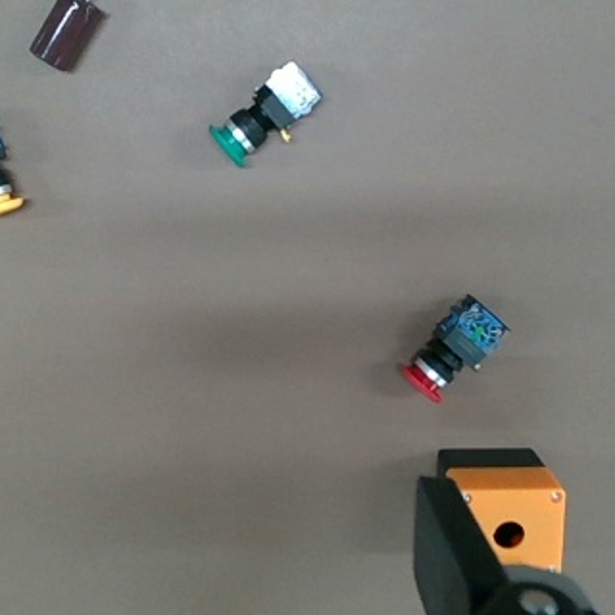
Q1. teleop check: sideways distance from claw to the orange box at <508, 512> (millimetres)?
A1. Right by 194 millimetres

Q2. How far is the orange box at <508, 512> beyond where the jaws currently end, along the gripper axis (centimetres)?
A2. 33.7 centimetres

